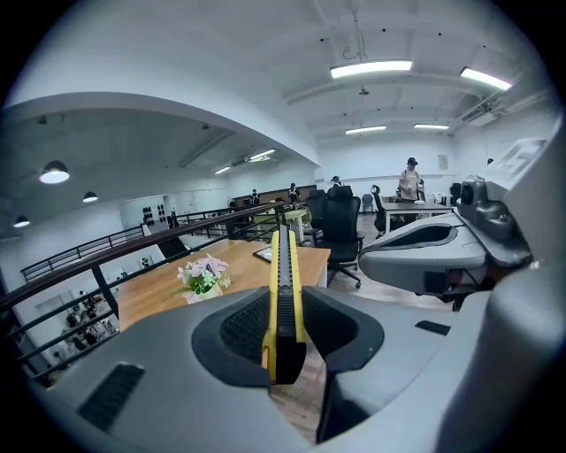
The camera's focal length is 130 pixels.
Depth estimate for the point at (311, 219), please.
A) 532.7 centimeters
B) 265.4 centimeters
B)
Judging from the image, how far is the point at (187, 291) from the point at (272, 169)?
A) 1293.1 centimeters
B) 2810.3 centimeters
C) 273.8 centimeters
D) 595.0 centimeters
D)
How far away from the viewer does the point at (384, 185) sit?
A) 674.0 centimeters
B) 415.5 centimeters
B)
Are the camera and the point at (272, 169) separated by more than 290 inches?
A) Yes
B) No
B)
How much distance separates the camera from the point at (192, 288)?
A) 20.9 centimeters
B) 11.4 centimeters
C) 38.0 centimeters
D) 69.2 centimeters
C)
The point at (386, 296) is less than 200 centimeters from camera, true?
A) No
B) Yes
B)
